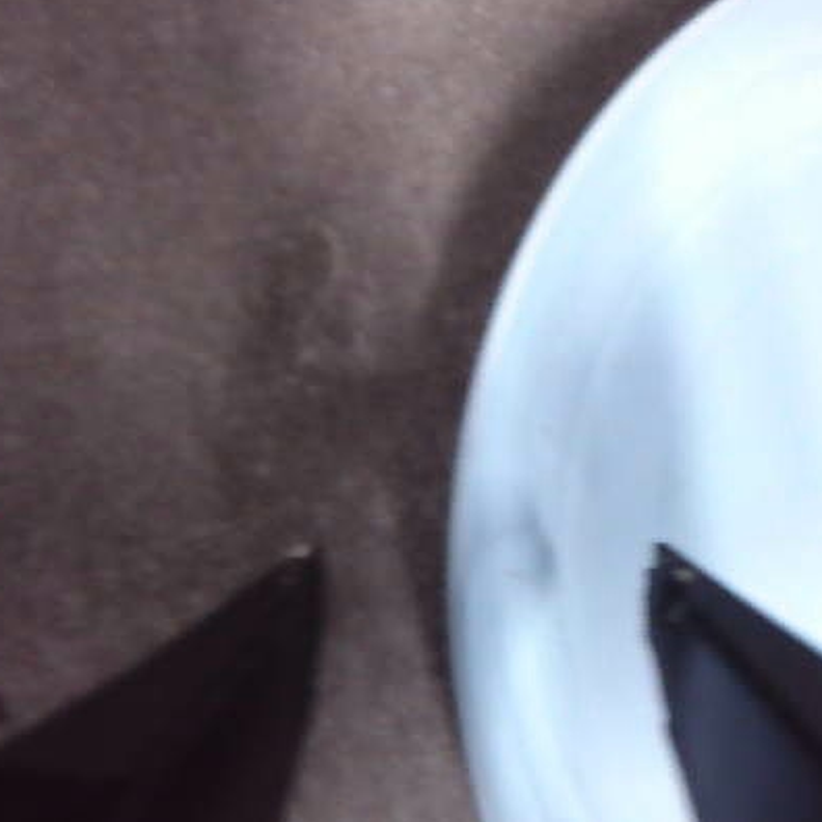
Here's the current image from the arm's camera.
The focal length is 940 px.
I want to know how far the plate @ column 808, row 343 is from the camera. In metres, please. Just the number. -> 0.169
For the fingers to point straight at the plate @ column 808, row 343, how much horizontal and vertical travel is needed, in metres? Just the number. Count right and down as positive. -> (+0.058, -0.020)
